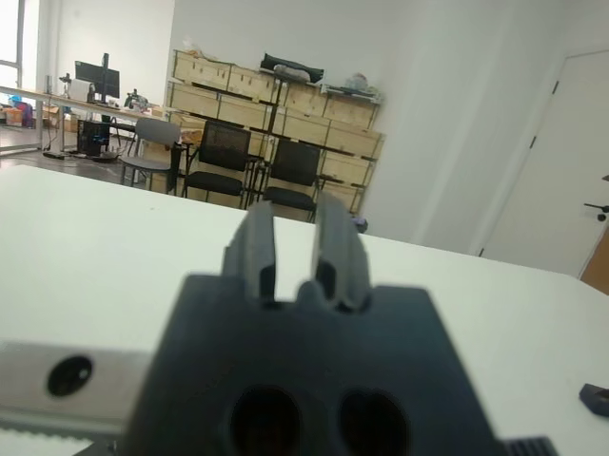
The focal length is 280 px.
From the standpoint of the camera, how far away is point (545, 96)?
2057 millimetres

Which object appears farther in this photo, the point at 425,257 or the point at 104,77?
the point at 104,77

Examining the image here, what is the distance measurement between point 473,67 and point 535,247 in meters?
1.420

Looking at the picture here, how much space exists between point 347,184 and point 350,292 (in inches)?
111.88

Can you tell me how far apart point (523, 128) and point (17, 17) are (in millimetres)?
5716

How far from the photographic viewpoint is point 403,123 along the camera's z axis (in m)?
2.351

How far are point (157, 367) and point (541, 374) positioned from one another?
1.463ft

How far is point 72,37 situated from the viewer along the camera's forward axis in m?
3.617

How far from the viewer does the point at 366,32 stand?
263.4cm

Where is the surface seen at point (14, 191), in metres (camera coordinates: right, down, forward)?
(-0.459, -0.064, 0.463)

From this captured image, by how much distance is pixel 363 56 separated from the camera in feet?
8.863

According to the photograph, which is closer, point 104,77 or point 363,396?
point 363,396

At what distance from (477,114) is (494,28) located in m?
0.634

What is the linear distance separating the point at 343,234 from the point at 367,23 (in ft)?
10.718

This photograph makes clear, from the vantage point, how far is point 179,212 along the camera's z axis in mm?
556

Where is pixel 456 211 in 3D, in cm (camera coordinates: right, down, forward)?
(142.5, -15.3, 237.3)

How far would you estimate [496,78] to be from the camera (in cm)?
210.8

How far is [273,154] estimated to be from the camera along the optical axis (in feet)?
8.895

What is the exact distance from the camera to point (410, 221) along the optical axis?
8.324 ft

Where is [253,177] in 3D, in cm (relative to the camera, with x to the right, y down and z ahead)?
(-31.9, -49.0, 262.4)

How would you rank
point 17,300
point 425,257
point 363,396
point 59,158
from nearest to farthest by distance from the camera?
1. point 363,396
2. point 17,300
3. point 425,257
4. point 59,158

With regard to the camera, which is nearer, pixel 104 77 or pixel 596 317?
pixel 596 317

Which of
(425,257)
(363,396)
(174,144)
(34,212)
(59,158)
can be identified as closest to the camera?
(363,396)
